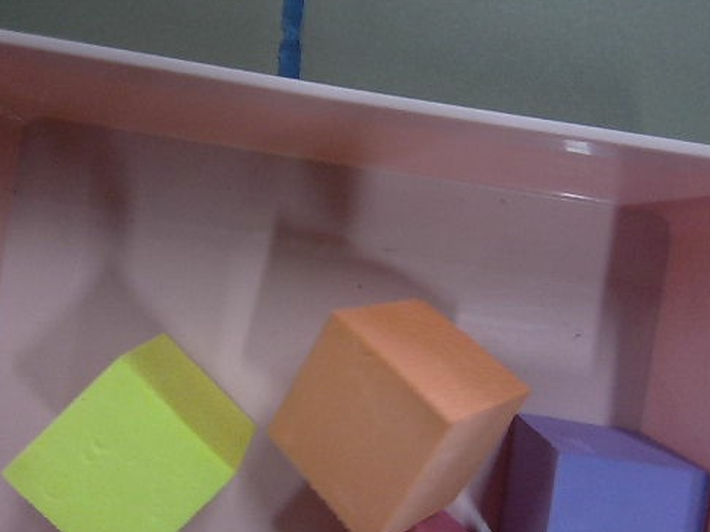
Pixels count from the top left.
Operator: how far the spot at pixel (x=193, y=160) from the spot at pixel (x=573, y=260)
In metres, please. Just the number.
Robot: 0.18
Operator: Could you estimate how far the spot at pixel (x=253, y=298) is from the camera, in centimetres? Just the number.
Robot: 31
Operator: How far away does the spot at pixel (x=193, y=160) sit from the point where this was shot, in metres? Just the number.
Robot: 0.31
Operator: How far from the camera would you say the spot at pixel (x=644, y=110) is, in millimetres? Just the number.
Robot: 320
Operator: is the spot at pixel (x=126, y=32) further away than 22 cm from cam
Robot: yes
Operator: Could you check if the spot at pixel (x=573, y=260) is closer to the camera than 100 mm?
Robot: no
